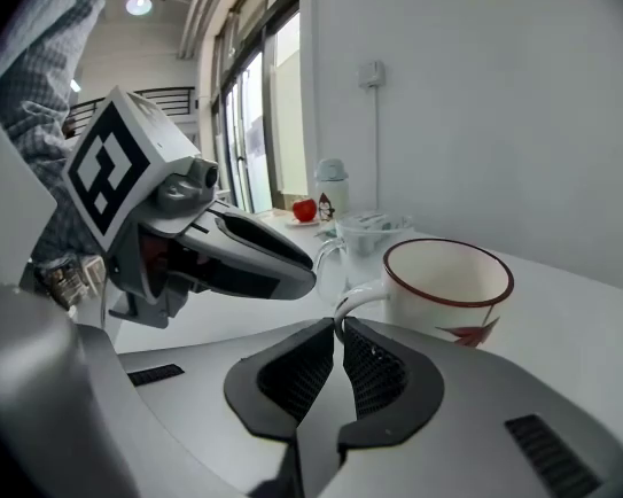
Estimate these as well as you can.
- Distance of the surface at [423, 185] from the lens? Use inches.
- 16.6 in
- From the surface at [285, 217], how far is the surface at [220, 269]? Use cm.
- 57.6 cm
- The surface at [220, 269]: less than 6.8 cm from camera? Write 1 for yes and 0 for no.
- 0
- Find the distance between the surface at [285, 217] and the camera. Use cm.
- 66.7 cm
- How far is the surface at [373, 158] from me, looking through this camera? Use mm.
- 518 mm
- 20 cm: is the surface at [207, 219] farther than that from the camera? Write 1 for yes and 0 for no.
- 0
